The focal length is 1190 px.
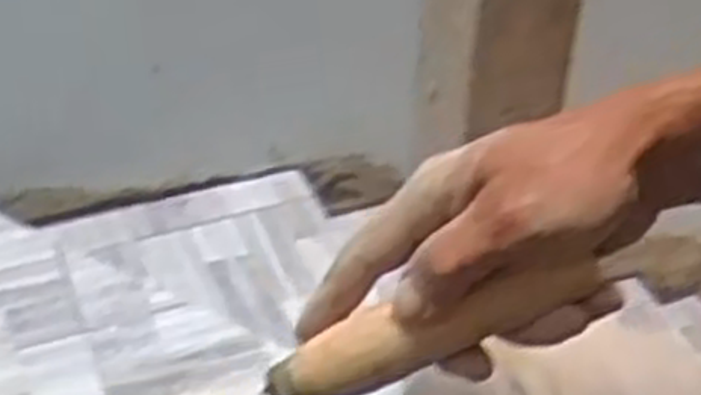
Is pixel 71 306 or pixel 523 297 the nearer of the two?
pixel 523 297

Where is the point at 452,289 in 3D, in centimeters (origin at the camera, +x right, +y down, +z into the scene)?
(3.7, 3.3, 43.1)

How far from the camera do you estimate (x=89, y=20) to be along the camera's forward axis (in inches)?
80.80

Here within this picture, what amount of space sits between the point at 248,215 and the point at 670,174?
2.25m

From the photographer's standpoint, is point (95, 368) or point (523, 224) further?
point (95, 368)

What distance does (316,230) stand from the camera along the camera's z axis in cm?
272.5

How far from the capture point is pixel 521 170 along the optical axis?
0.43 meters

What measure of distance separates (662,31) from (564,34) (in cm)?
12.6

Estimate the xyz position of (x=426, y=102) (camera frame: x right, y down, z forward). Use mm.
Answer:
(90, -112, 1420)

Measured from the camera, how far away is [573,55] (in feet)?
4.50

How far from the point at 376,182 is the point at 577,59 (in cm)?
155.9

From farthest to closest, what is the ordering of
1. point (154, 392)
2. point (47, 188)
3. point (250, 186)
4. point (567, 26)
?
point (250, 186) → point (47, 188) → point (154, 392) → point (567, 26)

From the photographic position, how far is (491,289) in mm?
437

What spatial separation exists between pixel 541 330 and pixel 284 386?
100mm

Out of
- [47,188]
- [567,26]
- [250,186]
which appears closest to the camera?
[567,26]

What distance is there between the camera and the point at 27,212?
240.8 cm

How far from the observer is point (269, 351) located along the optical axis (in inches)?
80.78

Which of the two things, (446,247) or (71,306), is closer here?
(446,247)

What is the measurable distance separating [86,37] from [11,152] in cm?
34.3

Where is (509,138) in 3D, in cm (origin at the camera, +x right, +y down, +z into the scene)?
(5.8, -2.1, 44.1)

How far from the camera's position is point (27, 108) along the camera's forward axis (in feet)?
7.29

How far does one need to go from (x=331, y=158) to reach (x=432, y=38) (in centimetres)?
148.4

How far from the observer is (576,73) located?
137.7 cm
